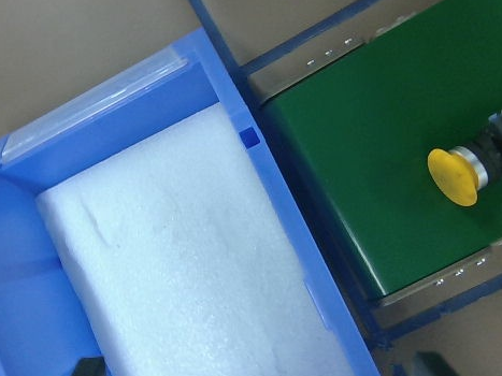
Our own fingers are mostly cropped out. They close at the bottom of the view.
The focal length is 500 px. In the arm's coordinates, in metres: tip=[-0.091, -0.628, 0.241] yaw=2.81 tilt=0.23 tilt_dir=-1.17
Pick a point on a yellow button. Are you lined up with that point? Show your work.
Yellow button: at (453, 172)
Going straight down, the gripper lands at: (276, 282)
Offset right in the picture ≈ 0.108 m
Offset up in the picture ≈ 0.074 m
Picture right, in the arm's axes = (cos(yaw), sin(yaw)) = (cos(2.81), sin(2.81)) = (-0.946, 0.326)
Picture up, in the arm's axes = (-sin(yaw), cos(yaw)) = (-0.326, -0.946)
Move = offset right × picture right + offset up × picture up = 0.108 × (-0.946, 0.326) + 0.074 × (-0.326, -0.946) = (-0.126, -0.035) m
Target = tip + move = (-0.091, -0.628) + (-0.126, -0.035) = (-0.217, -0.663) m
Length of the move = √((-0.126)² + (-0.035)²) = 0.131 m
Lined up (within 0.02 m)? 0.131 ≥ 0.02, so no
